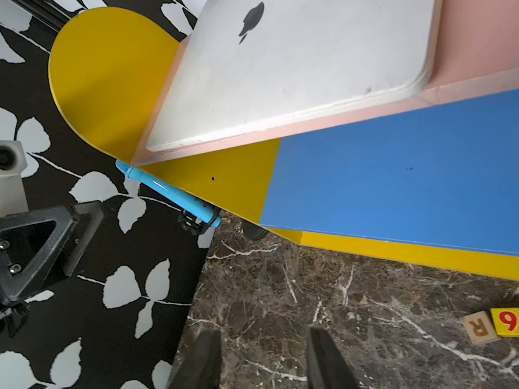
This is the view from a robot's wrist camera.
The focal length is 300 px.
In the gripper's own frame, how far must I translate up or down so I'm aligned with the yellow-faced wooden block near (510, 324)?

22.6 centimeters down

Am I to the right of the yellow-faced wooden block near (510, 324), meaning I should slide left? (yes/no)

No

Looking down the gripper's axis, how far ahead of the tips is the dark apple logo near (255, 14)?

23.3 centimeters

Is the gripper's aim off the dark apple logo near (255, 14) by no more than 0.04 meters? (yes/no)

No

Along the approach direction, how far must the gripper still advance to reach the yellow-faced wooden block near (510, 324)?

18.3 centimeters

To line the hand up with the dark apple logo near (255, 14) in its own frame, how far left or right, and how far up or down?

0.5 centimeters left, 8.8 centimeters up

